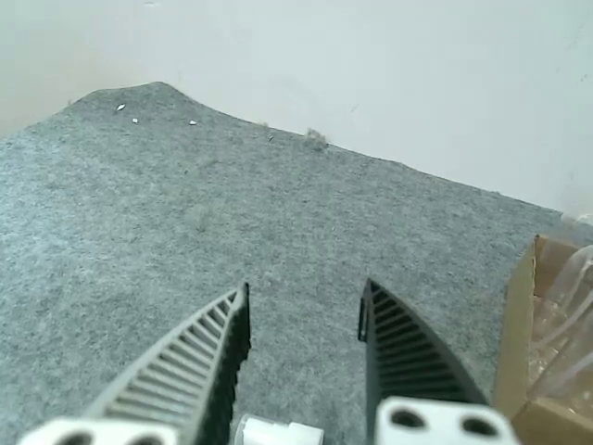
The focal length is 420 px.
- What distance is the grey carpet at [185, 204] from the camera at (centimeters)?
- Approx. 31.5 centimeters.
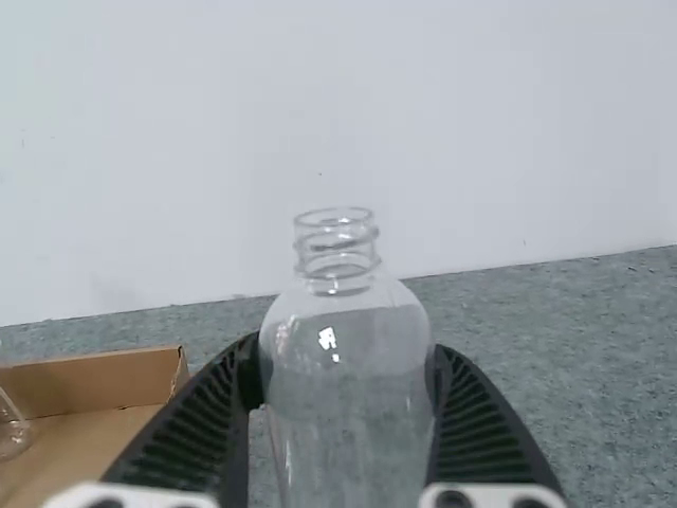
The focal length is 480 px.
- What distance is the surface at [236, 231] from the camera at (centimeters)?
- Approx. 50.7 centimeters.
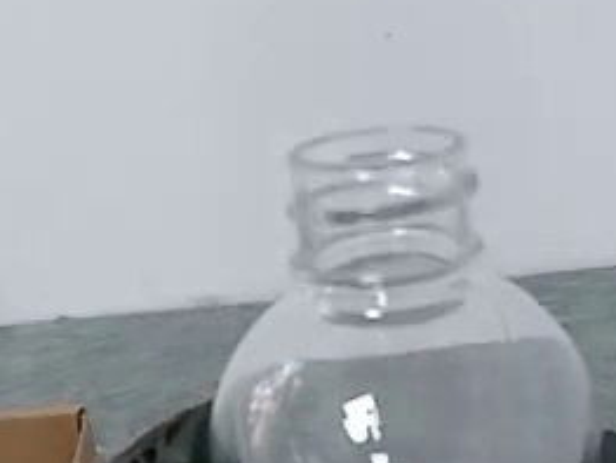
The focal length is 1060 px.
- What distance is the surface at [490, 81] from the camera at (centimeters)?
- Approx. 50.5 centimeters.
